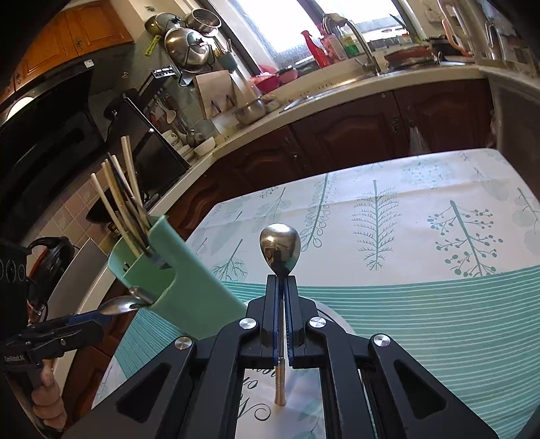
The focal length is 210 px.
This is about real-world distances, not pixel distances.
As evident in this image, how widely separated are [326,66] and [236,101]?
1.751 ft

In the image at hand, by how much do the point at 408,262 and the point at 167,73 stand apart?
1.21 meters

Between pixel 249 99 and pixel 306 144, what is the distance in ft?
1.45

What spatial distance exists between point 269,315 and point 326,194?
0.32 m

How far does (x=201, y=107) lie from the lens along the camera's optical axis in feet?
2.69

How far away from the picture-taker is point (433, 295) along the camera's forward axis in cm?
15.1

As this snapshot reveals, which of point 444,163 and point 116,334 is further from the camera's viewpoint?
point 116,334

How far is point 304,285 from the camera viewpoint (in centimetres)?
24.7

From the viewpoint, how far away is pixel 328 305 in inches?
8.25

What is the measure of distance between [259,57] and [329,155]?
0.91 meters

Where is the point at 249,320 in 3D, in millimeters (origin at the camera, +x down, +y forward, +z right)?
(37, 79, -12)

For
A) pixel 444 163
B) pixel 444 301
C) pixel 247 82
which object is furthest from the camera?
pixel 247 82

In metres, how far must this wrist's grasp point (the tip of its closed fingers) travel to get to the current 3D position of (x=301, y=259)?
0.16

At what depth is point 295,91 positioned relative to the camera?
0.94 metres

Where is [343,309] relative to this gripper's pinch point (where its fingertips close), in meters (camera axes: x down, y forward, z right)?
(0.046, 0.068, 0.067)

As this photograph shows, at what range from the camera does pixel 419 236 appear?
0.21m

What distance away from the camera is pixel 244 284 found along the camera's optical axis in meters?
0.30

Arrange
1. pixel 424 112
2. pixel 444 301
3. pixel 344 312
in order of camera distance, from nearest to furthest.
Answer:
pixel 444 301 → pixel 344 312 → pixel 424 112

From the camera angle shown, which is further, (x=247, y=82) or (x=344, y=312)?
(x=247, y=82)

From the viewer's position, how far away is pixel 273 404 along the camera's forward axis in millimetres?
143

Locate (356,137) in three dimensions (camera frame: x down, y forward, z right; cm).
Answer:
(-35.3, 68.0, 29.6)

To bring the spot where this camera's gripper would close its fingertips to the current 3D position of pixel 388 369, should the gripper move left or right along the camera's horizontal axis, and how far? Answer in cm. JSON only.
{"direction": "right", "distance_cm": 3.5}

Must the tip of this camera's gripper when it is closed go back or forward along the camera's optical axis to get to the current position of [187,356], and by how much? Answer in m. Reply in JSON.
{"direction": "back", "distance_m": 0.074}

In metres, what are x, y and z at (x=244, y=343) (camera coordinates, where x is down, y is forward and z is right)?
(0.043, 0.070, -0.013)

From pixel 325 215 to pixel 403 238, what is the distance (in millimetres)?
136

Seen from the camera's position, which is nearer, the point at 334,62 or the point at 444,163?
the point at 444,163

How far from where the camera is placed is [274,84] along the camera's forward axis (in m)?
1.04
